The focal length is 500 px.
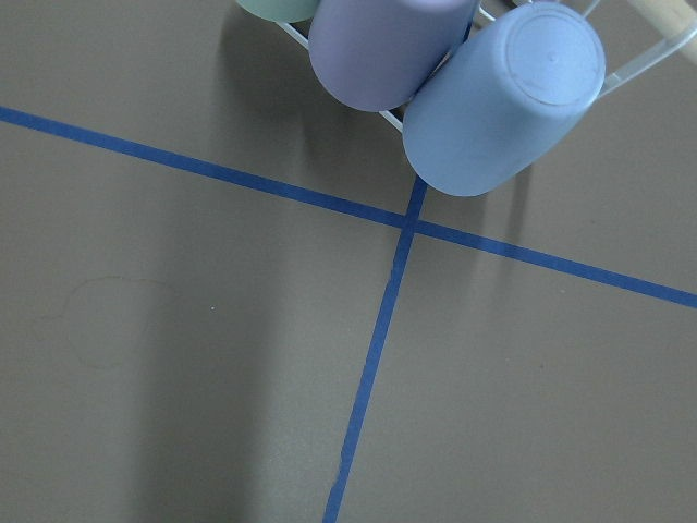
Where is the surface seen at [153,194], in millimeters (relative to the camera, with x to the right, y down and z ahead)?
(-142, -47, 364)

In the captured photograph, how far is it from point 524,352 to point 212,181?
0.868ft

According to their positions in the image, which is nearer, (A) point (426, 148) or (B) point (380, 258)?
(A) point (426, 148)

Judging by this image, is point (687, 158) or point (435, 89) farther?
point (687, 158)

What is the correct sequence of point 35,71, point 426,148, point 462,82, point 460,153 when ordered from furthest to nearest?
point 35,71
point 426,148
point 460,153
point 462,82

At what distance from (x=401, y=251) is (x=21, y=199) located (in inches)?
10.92

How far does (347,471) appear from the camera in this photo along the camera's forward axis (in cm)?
37.7

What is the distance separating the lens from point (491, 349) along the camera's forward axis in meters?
0.379

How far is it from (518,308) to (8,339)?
0.376 metres

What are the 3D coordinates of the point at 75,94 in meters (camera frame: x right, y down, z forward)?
(-0.196, -0.119, 0.359)

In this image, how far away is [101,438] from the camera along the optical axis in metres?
0.368

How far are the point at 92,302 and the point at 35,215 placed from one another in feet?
0.244

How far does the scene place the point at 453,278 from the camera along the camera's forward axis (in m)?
0.376

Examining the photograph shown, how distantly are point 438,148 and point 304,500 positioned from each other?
0.903 feet

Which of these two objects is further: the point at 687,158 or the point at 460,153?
the point at 687,158

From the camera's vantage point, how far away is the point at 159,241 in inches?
14.39

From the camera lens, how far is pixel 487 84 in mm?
222

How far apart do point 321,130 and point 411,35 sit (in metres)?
0.144

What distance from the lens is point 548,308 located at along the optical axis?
0.380 m

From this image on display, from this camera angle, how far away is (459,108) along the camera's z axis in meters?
0.241

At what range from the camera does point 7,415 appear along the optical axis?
36.5cm

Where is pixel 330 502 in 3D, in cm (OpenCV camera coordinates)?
(-1.4, 18.3, 37.8)

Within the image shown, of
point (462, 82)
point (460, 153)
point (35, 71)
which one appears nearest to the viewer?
point (462, 82)
